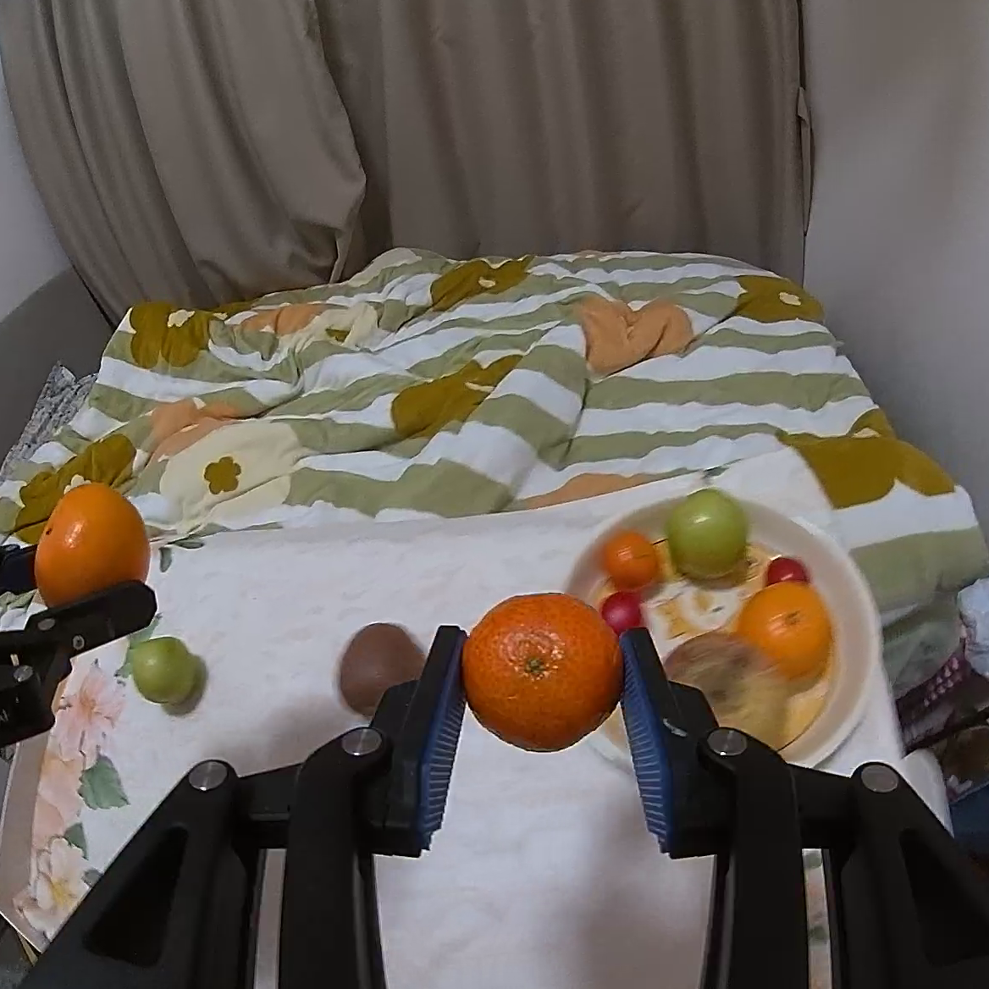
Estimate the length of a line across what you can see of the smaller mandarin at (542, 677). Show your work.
Physical size ≈ 3.5 cm
Opposite edges: (542, 593), (542, 752)
Size in the image = 752 - 593 = 159 px
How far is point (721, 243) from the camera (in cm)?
126.1
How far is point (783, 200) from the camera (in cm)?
104.1
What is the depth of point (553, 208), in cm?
120.3
